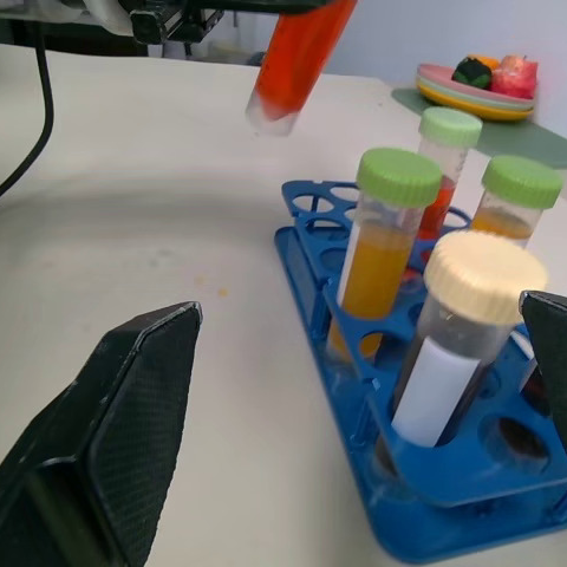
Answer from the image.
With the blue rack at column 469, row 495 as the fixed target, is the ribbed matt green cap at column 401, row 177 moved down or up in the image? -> Down.
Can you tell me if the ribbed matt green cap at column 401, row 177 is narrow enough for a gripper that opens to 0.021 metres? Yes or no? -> No.
